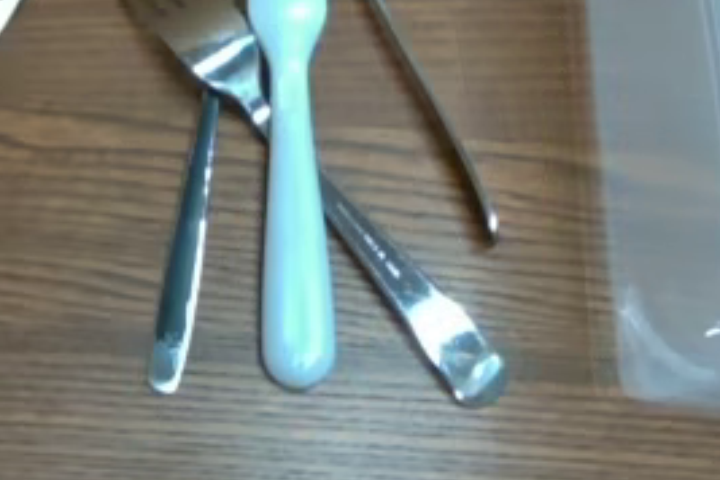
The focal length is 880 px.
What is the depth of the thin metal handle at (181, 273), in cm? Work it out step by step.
Actual span ≈ 9.9 cm
Edges: (162, 393), (212, 92)
Span in pixels = √((212 − 162)² + (393 − 92)²) = 305 px
Distance = focal length × actual span ÷ span in pixels = 880 × 9.9 ÷ 305 = 28.6 cm
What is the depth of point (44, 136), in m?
0.284
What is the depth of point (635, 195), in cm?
28.7
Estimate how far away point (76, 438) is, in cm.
25.2
